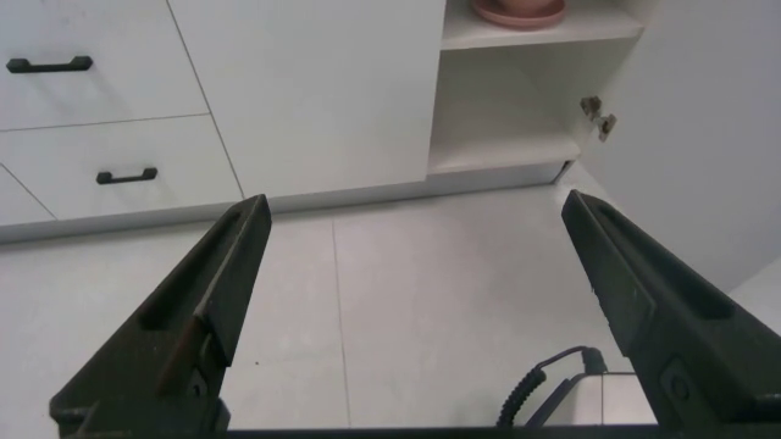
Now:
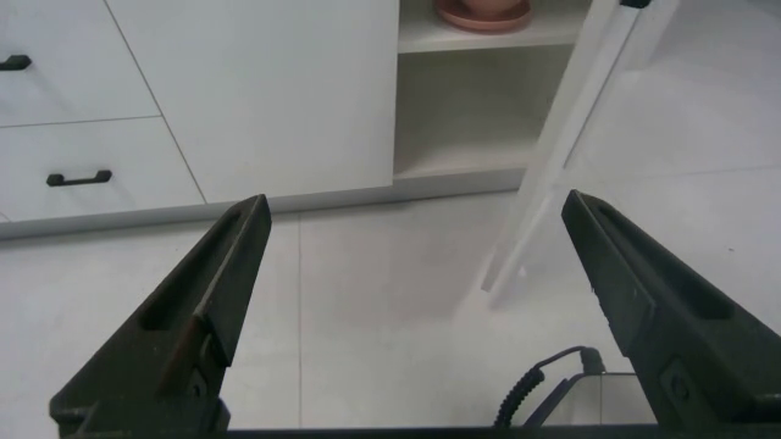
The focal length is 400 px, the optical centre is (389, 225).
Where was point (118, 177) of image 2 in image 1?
[163, 174]
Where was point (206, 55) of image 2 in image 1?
[258, 53]
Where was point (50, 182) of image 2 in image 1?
[99, 180]
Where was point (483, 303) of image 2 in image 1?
[519, 294]
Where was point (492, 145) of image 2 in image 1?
[521, 141]
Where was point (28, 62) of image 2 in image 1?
[90, 63]
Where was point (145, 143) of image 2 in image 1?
[192, 141]
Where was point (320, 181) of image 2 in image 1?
[356, 177]
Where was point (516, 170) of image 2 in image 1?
[545, 165]
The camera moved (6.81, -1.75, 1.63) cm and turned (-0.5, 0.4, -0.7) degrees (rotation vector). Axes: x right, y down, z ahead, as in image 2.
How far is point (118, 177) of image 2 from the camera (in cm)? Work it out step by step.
Same point in image 1: (163, 174)
Lens distortion: small
Corrected for the turn = (163, 174) rotated by (0.5, -0.4, 0.7) degrees = (160, 167)
Parallax in x = 160 - 118 = 42 px
Pixels from centre = 160 - 389 = -229 px
Depth = (focal length * move right - pixels from centre * move ahead) / parallax = (400 * 6.81 - (-229) * 1.63) / 42 = (2724 - (-373.27)) / 42 = 3097.27 / 42 = 73.7 cm
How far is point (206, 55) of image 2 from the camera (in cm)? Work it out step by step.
Same point in image 1: (258, 53)
Lens distortion: small
Corrected for the turn = (258, 53) rotated by (0.5, -0.4, 0.7) degrees = (257, 47)
Parallax in x = 257 - 206 = 51 px
Pixels from centre = 257 - 389 = -132 px
Depth = (focal length * move right - pixels from centre * move ahead) / parallax = (400 * 6.81 - (-132) * 1.63) / 51 = (2724 - (-215.16)) / 51 = 2939.16 / 51 = 57.6 cm
